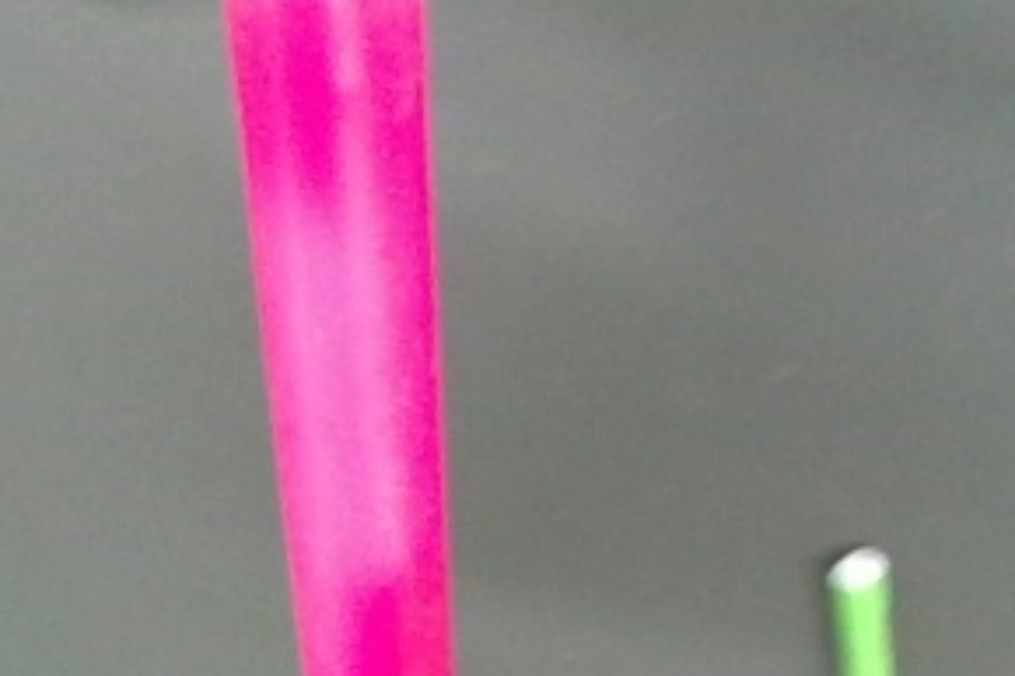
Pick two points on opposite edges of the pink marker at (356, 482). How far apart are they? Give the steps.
True size ≈ 1.5 cm
Edges: (280, 486), (441, 478)
Size in the image = √((441 − 280)² + (486 − 478)²) = 161 px
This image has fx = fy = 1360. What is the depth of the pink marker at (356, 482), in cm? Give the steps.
Depth = focal length × true size ÷ size in the image = 1360 × 1.5 ÷ 161 = 12.7 cm
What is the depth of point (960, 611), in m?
0.497
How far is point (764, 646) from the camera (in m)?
0.513
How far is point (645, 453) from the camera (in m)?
0.465
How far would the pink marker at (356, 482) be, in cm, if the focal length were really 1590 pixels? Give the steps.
Depth = focal length × true size ÷ size in the image = 1590 × 1.5 ÷ 161 = 14.8 cm
